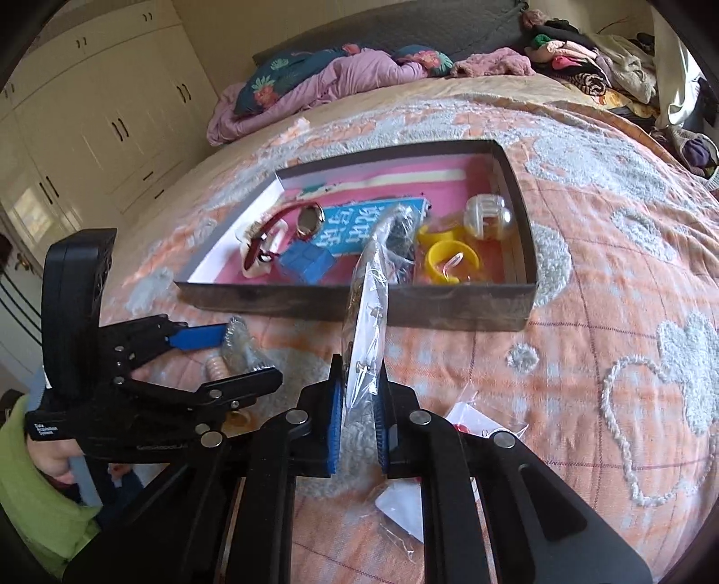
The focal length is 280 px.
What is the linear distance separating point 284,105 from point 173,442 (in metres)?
1.624

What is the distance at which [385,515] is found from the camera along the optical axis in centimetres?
10.6

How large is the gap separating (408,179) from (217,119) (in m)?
1.700

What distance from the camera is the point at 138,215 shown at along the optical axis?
1.645 metres

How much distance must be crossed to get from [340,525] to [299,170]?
0.395m

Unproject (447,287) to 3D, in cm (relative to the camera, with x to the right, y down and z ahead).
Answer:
(4.5, -0.4, 13.4)

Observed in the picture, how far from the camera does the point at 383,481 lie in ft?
0.391

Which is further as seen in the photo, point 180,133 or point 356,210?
point 180,133

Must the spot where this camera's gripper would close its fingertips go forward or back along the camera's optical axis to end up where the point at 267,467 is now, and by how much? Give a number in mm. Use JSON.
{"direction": "back", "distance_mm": 74}

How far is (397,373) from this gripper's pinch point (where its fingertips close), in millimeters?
38

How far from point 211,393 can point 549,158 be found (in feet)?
1.376

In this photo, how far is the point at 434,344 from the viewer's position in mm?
160

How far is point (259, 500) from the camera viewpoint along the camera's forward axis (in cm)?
4.4

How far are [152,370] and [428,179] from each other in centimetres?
36.9

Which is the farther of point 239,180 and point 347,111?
point 347,111

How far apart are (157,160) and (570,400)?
2.703 metres

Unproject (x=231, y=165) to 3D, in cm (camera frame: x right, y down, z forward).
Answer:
(-41.6, -43.2, 77.6)

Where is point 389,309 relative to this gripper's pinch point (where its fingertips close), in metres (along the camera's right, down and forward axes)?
(0.018, -0.028, 0.032)

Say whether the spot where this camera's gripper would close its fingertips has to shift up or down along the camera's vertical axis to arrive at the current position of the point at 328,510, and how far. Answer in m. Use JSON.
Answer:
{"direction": "down", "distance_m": 0.079}

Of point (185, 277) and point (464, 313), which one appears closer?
point (464, 313)

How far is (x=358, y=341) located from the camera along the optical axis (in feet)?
0.353

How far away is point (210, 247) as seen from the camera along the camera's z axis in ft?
0.916

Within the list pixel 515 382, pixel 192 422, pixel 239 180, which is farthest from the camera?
pixel 239 180

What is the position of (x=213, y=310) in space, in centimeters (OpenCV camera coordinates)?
(-14.3, 1.5, 24.9)

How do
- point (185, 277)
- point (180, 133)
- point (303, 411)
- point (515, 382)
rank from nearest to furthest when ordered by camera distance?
point (303, 411) → point (515, 382) → point (185, 277) → point (180, 133)

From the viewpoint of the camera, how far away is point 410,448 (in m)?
0.067

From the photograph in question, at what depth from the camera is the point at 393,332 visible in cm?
17.5
